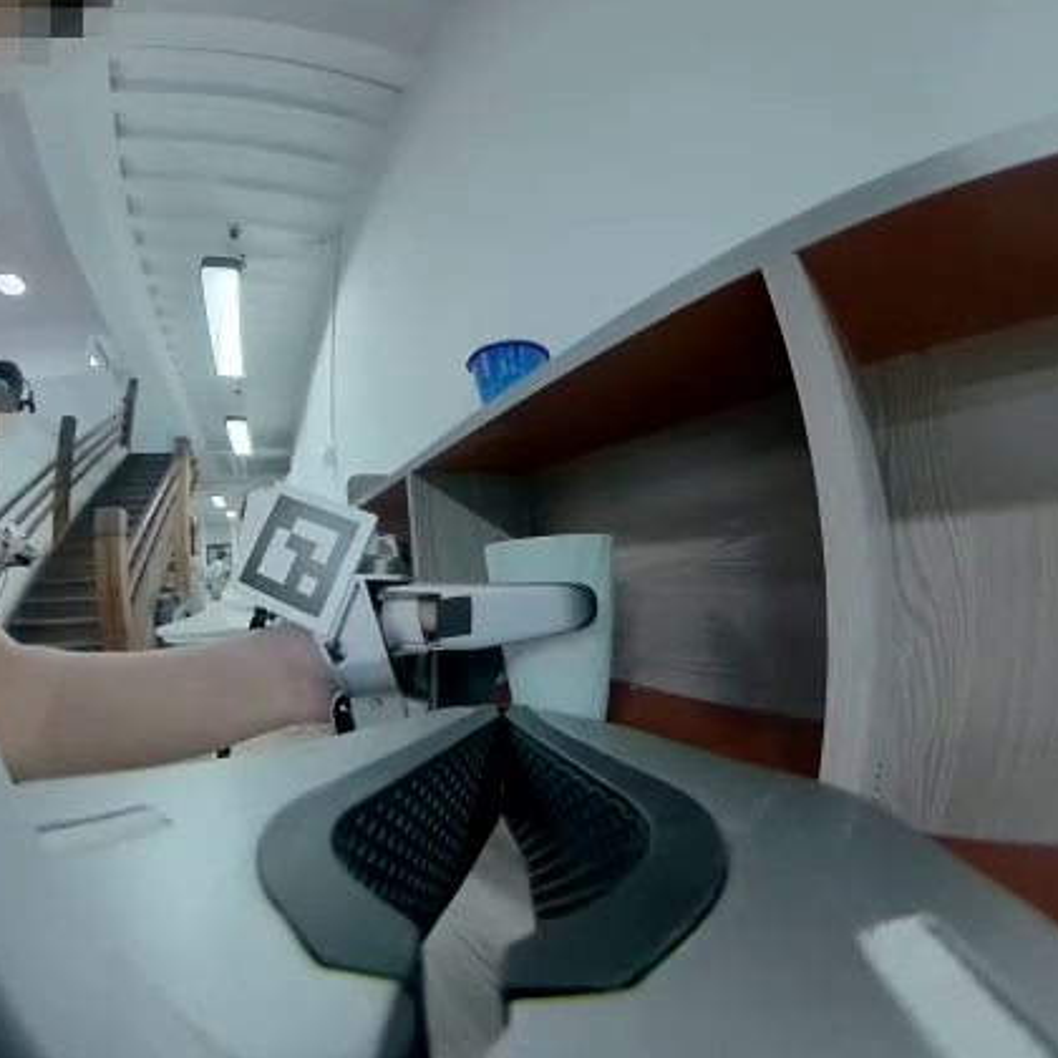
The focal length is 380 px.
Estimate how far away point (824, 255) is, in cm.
8.2
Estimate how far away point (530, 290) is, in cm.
40.3
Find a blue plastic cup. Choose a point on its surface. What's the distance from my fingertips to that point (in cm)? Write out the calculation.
Where the fingertips would meet: pixel (487, 707), depth ≈ 10.7 cm
Blue plastic cup: pixel (505, 369), depth ≈ 28.7 cm
Ahead = object depth - fingertip depth = 28.7 - 10.7 = 18.0 cm
Right of the fingertips ≈ 0.3 cm
Down from the fingertips ≈ -18.0 cm
Straight-line distance = sqrt(ahead^2 + right^2 + down^2) = sqrt(18.0^2 + 0.3^2 + (-18.0)^2) = 25.5 cm
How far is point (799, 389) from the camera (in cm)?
8.8
